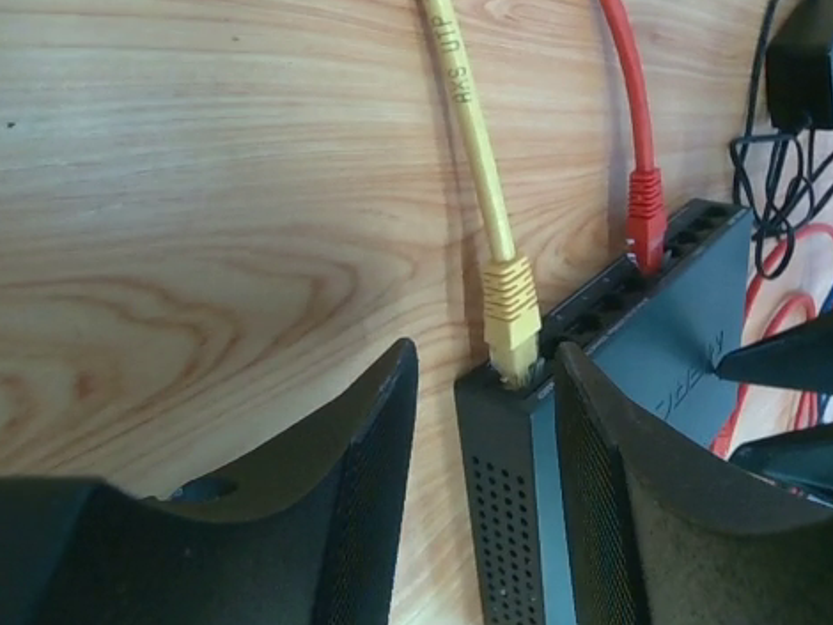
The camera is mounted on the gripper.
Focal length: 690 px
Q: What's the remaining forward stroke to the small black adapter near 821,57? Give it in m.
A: 0.193 metres.
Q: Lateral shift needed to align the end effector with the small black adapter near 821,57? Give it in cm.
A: 15.0 centimetres to the right.
